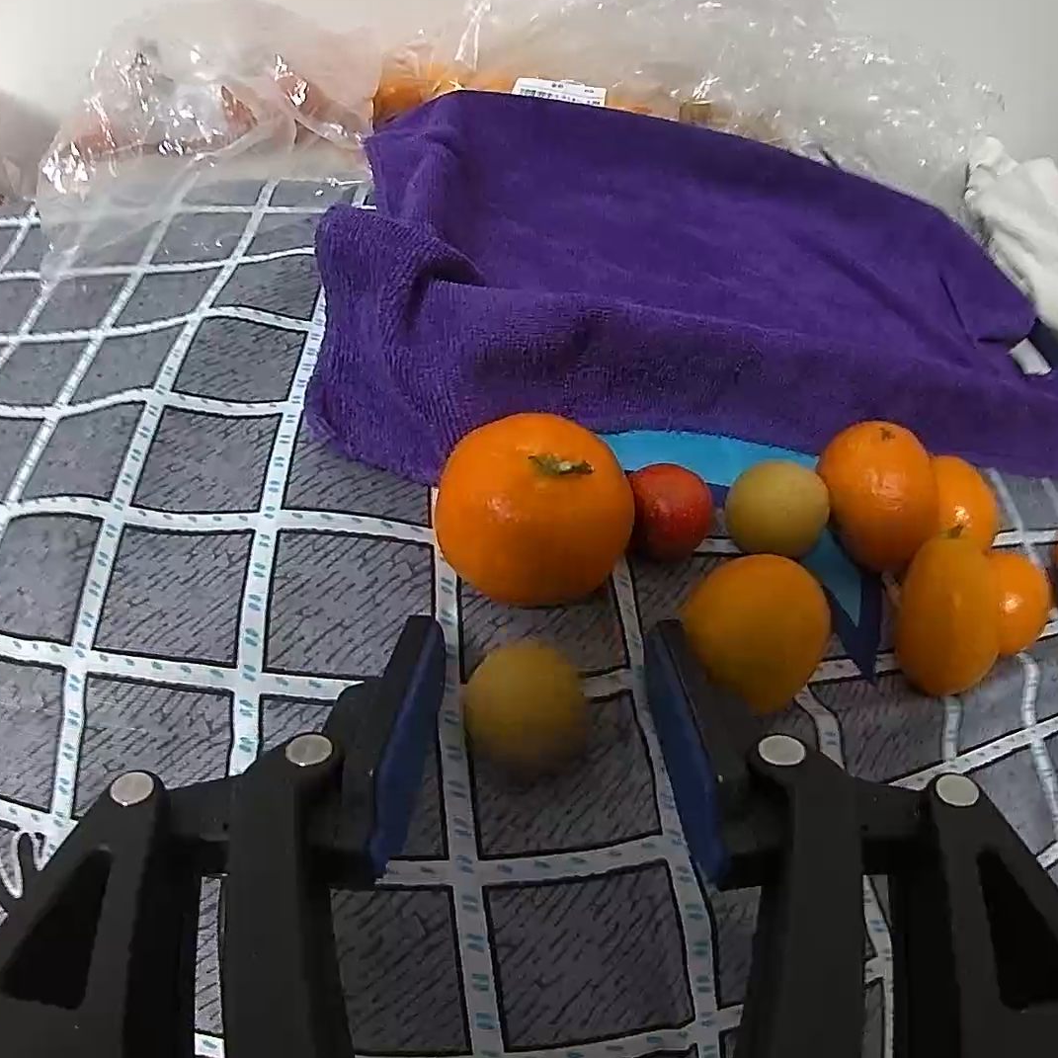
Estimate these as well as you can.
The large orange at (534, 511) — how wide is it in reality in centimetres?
4.0
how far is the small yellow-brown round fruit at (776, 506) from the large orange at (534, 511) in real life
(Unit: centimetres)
6.6
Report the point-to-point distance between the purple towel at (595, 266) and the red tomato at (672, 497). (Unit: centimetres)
12.1
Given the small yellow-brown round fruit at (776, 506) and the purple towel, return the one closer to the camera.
small yellow-brown round fruit
